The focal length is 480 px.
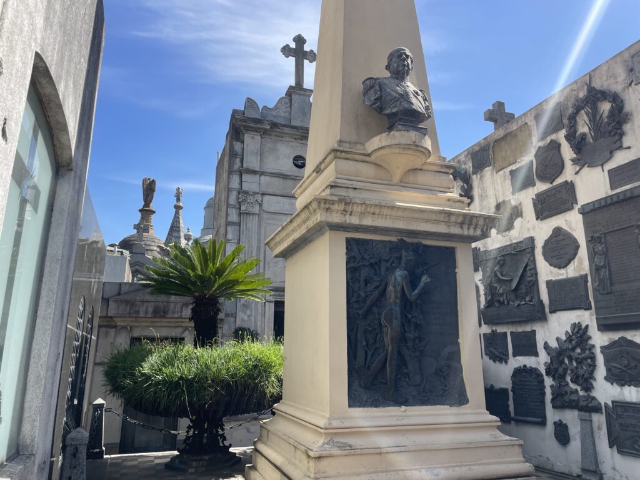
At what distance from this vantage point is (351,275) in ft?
15.7

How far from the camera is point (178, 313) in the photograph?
504 inches

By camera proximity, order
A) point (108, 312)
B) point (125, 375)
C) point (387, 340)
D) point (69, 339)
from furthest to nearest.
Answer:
point (108, 312)
point (125, 375)
point (69, 339)
point (387, 340)

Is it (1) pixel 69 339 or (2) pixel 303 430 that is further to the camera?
(1) pixel 69 339

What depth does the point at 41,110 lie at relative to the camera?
377cm

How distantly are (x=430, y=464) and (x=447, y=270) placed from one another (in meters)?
1.93

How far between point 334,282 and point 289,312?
1.45m

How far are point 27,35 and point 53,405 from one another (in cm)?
357

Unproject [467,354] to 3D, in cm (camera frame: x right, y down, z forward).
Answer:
(151, 117, 492)

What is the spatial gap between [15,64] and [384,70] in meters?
4.39

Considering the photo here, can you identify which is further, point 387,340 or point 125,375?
point 125,375

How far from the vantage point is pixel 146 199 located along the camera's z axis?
29328 millimetres

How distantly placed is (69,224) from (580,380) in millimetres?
7877

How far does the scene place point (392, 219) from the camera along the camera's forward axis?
4.97 m

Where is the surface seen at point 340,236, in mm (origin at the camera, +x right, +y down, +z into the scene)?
(211, -35, 4844)

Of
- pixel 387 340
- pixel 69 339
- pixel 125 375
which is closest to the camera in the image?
pixel 387 340

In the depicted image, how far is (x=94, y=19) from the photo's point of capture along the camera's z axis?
5121 mm

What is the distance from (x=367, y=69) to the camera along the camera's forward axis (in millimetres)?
6000

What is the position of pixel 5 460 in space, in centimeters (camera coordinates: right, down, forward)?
(-232, 163, 354)

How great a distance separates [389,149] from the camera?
5.19m

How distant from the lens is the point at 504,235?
10.1 m

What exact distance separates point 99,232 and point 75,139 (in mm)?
4595
